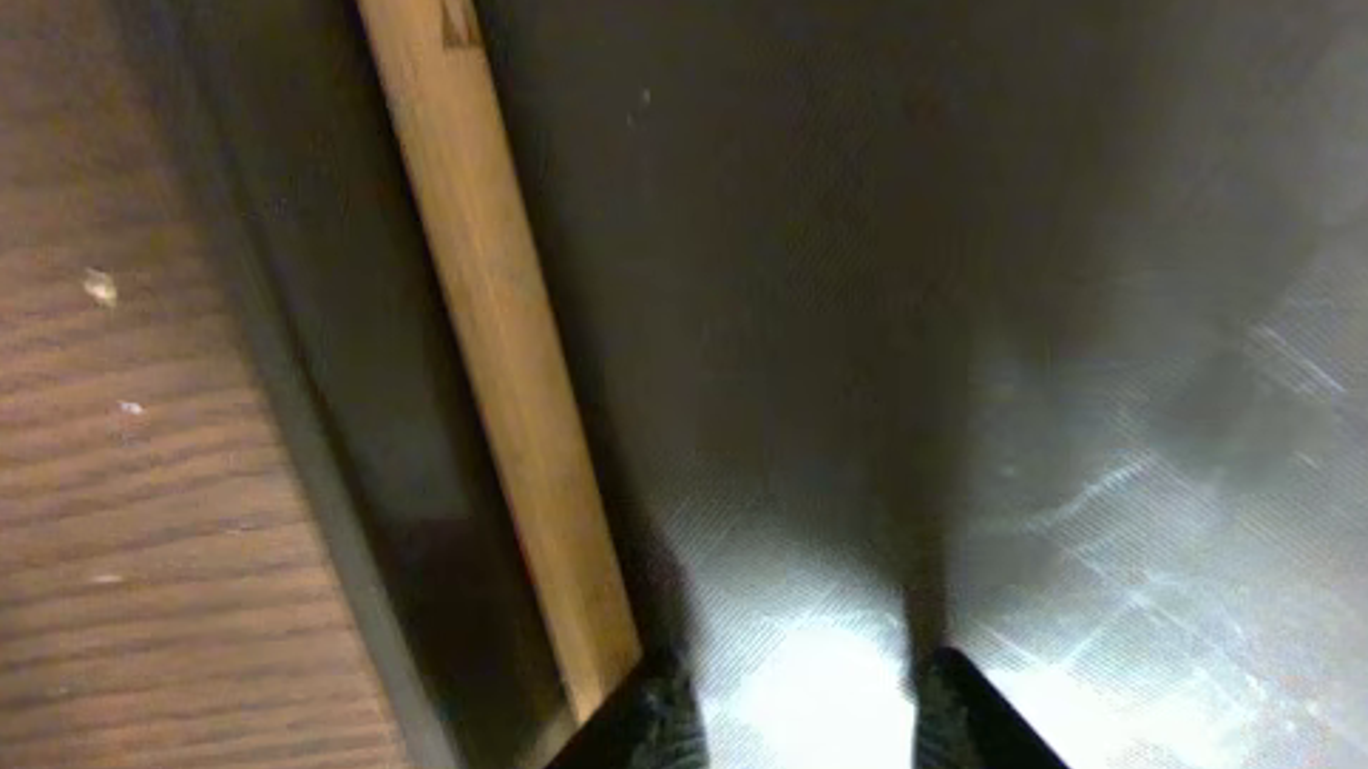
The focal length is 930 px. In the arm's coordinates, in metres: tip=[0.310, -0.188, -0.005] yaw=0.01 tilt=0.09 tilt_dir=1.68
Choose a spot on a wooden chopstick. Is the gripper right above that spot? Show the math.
Wooden chopstick: pixel (492, 285)
Where the gripper would land: (784, 665)
Error right in the image: about -0.026 m
Error up in the image: about 0.043 m
Image right, in the arm's axes = (cos(yaw), sin(yaw)) = (cos(0.01), sin(0.01)) = (1.000, 0.010)
Image up, in the arm's axes = (-sin(yaw), cos(yaw)) = (-0.010, 1.000)
Move = error right * image right + error up * image up = -0.026 * (1.000, 0.010) + 0.043 * (-0.010, 1.000) = (-0.026, 0.043) m
New position = tip + move = (0.310, -0.188) + (-0.026, 0.043) = (0.284, -0.145) m
Length of the move = sqrt((-0.026)^2 + 0.043^2) = 0.050 m
Lined up (within 0.02 m)? 0.050 >= 0.02, so no
